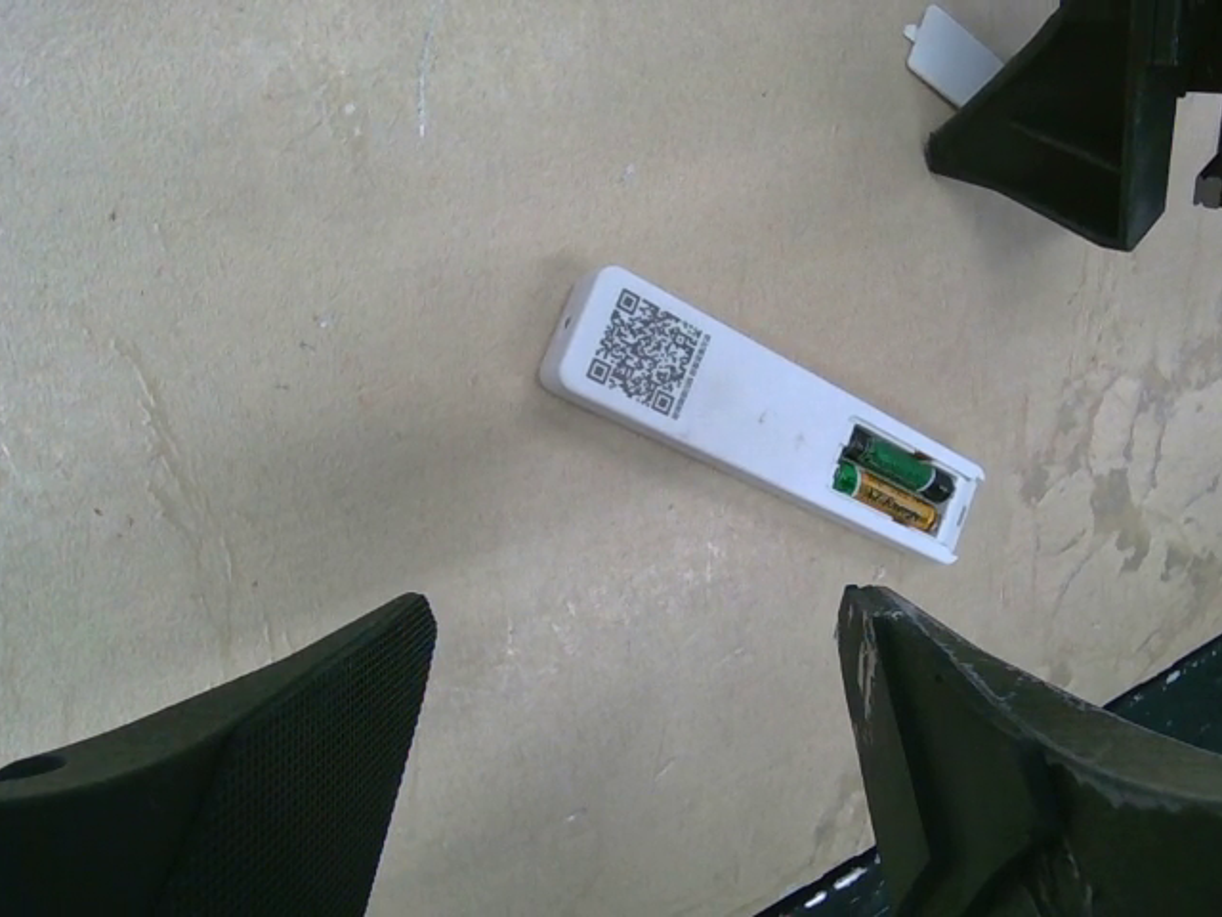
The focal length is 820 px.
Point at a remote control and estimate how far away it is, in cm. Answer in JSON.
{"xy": [728, 402], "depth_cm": 22.6}
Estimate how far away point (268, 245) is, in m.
0.19
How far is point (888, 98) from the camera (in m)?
0.27
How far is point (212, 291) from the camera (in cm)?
18.8
